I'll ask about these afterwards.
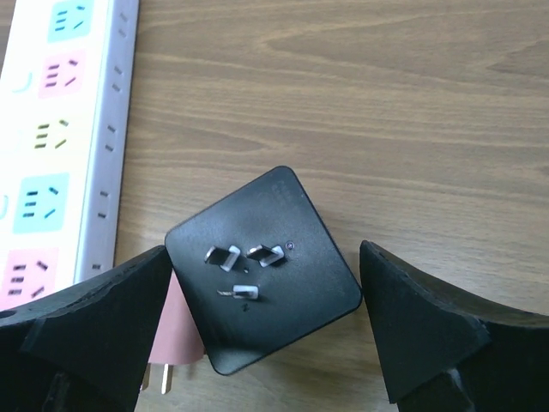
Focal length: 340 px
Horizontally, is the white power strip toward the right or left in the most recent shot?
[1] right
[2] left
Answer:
2
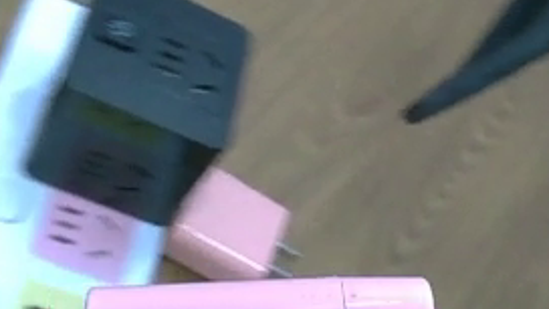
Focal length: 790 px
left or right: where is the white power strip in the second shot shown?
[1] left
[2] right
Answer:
1
